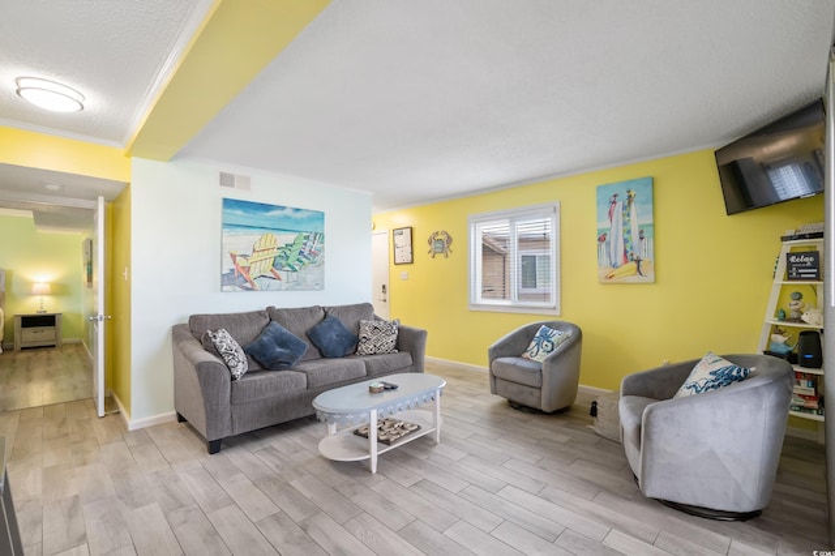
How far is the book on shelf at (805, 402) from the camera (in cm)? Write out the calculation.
Opposite edges: (791, 400), (823, 406)
Real size ≈ 23.2 cm
Size in the image = √((823 − 791)² + (406 − 400)²) = 33 px
Focal length ≈ 380 px
Depth = focal length × real size / size in the image = 380 × 23.2 / 33 = 267.2 cm
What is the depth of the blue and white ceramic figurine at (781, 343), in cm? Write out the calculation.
Opposite edges: (778, 327), (778, 355)
Real size ≈ 21.2 cm
Size in the image = 355 − 327 = 28 px
Depth = focal length × real size / size in the image = 380 × 21.2 / 28 = 287.7 cm
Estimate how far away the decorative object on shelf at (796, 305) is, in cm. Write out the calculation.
Opposite edges: (797, 291), (794, 319)
Real size ≈ 21.7 cm
Size in the image = √((797 − 794)² + (319 − 291)²) = 28 px
Depth = focal length × real size / size in the image = 380 × 21.7 / 28 = 294.5 cm
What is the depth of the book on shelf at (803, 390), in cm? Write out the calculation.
Opposite edges: (792, 390), (816, 392)
Real size ≈ 16.9 cm
Size in the image = √((816 − 792)² + (392 − 390)²) = 24 px
Depth = focal length × real size / size in the image = 380 × 16.9 / 24 = 267.6 cm
